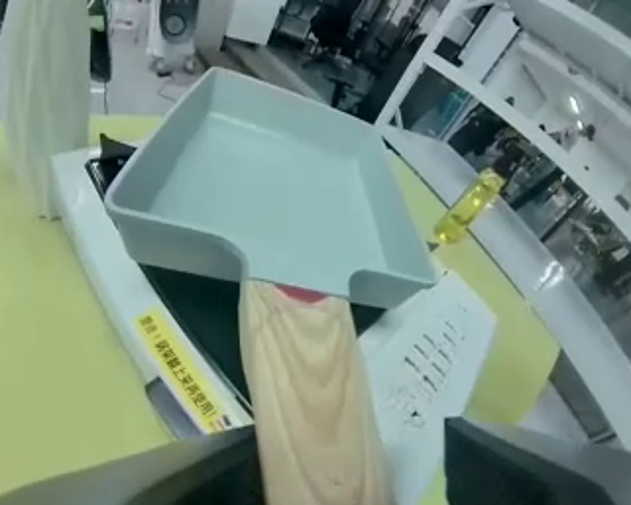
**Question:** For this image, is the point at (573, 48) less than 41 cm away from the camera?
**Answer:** nope

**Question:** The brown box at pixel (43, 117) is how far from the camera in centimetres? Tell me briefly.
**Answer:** I don't see a brown box.

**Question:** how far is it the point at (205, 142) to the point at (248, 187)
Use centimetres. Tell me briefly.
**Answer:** Around 4.0 cm.

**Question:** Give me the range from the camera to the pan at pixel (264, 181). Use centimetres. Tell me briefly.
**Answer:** 16.4 cm from the camera.

